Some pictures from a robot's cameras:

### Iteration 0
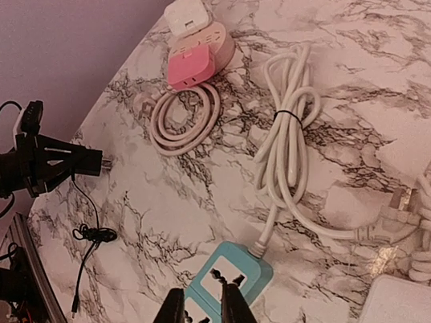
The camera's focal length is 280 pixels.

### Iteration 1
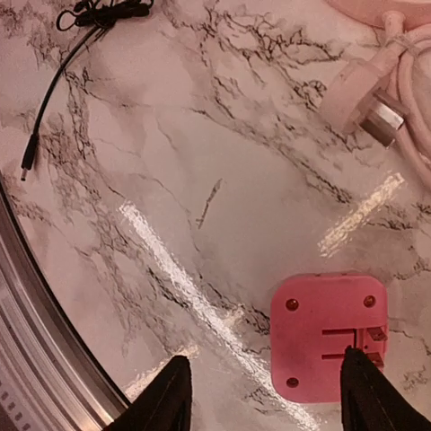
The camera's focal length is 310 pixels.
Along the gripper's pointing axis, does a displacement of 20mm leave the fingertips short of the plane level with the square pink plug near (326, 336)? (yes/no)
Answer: yes
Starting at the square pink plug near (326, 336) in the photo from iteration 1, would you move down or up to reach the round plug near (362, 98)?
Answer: up
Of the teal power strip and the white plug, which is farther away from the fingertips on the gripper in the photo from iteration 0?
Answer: white plug
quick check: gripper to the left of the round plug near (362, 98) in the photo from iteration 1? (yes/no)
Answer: yes
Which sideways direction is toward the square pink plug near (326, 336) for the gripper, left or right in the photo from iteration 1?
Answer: right
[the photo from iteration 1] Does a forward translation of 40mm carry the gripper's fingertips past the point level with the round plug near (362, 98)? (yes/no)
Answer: no
